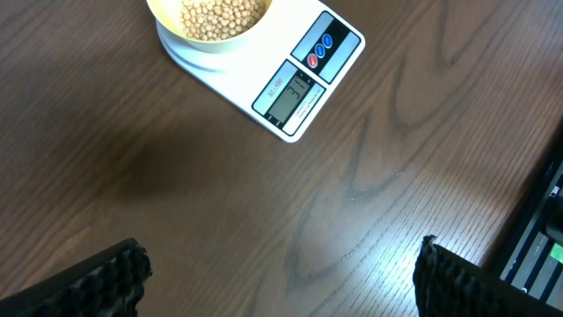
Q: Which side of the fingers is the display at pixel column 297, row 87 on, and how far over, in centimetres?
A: 1.5 centimetres right to line up with the display at pixel column 297, row 87.
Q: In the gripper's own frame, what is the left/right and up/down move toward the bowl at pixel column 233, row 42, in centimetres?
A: The alignment correction needed for the bowl at pixel column 233, row 42 in the gripper's own frame is 4.5 centimetres left and 5.3 centimetres up.
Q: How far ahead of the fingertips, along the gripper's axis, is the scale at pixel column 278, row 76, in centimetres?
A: Something like 24.7 centimetres.
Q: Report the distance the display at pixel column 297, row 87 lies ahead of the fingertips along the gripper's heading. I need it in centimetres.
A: About 24.4 centimetres along the axis.
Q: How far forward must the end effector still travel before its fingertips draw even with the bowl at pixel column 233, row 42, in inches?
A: Approximately 8.2 inches.
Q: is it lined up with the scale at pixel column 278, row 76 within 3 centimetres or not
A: Yes
